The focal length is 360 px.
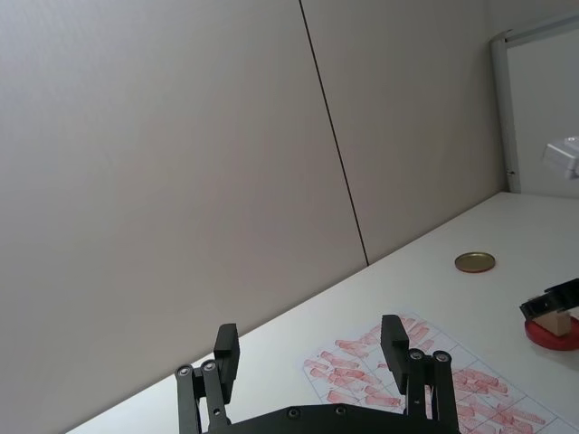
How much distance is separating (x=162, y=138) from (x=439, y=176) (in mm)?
563

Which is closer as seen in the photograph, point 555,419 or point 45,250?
point 555,419

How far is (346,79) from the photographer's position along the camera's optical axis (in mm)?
638

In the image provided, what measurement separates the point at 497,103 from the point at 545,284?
453mm

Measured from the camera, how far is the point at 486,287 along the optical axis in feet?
1.809

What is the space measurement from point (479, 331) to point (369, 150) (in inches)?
14.22

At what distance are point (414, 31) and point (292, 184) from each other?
38.6 cm

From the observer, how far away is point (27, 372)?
0.501m

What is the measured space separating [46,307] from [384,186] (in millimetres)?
601

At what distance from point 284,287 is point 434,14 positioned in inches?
23.79

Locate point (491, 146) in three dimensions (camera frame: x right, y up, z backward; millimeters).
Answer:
(463, 152, -817)

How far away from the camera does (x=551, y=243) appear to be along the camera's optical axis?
0.617 metres

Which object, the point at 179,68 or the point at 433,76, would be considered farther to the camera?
the point at 433,76

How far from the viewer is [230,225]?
0.589 m

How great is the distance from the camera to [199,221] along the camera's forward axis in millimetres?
567

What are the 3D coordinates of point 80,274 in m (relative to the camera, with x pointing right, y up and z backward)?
(-0.303, -0.090, -0.509)

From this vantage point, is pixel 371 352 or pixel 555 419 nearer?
pixel 555 419

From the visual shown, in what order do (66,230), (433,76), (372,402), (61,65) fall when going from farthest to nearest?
(433,76) > (66,230) > (61,65) > (372,402)

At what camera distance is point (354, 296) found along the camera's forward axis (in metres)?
0.623

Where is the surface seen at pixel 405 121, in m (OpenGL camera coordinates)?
(0.227, 0.179, -0.706)

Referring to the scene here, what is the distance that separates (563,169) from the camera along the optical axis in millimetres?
366

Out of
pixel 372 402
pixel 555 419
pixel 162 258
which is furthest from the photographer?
pixel 162 258

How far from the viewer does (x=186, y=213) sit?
1.829 feet
